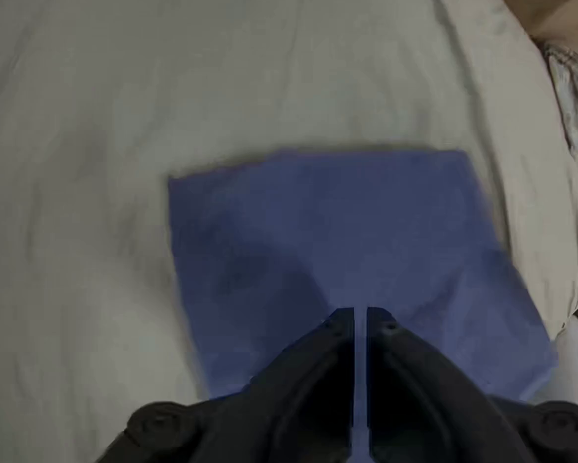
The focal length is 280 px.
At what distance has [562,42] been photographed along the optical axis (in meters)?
0.38

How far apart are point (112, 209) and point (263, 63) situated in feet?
0.49

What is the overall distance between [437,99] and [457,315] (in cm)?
20.6

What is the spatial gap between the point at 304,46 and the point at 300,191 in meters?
0.14

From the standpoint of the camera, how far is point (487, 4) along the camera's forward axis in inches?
13.94

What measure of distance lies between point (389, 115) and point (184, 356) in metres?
0.23

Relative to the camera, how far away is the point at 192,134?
171 mm

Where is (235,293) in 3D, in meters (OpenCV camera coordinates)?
(-0.031, 0.035, 0.158)

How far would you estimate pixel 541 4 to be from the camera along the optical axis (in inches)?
12.84

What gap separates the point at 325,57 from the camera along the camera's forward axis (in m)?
0.21

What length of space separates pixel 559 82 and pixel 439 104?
0.48m

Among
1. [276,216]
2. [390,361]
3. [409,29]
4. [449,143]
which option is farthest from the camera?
[409,29]

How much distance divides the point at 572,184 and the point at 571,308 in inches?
8.38

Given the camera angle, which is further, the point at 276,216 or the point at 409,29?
the point at 409,29

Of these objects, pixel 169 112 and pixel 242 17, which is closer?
pixel 169 112

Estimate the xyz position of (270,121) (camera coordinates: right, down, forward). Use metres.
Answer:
(-0.015, -0.074, 0.185)

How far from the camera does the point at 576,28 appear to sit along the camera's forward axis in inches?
12.59

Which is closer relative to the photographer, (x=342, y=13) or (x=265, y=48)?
(x=265, y=48)

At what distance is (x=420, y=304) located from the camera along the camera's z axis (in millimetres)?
181

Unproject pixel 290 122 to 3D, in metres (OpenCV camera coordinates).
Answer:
(-0.001, -0.075, 0.188)

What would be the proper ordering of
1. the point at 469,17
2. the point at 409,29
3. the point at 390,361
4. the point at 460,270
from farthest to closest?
the point at 469,17 → the point at 409,29 → the point at 460,270 → the point at 390,361

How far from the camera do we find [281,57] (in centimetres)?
19.8

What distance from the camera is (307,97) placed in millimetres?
195
